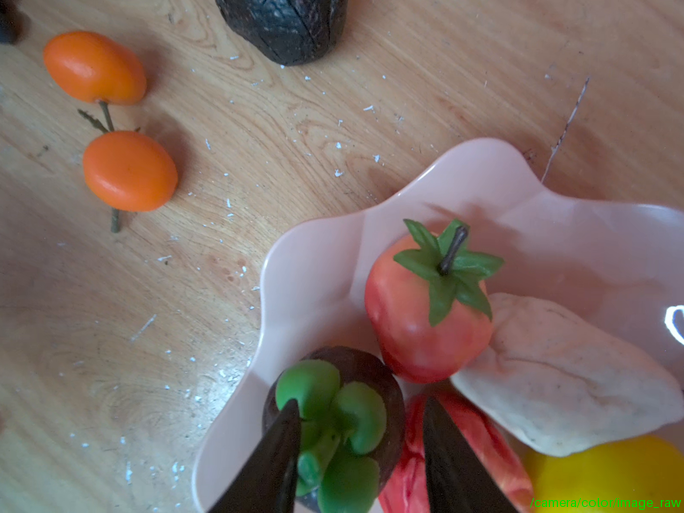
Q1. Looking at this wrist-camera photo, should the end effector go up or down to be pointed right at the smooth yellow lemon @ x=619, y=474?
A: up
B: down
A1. B

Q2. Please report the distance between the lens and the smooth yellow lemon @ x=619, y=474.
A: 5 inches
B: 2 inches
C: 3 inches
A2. A

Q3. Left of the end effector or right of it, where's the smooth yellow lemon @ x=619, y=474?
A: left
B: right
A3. B

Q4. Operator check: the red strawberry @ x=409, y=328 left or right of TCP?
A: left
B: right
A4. B

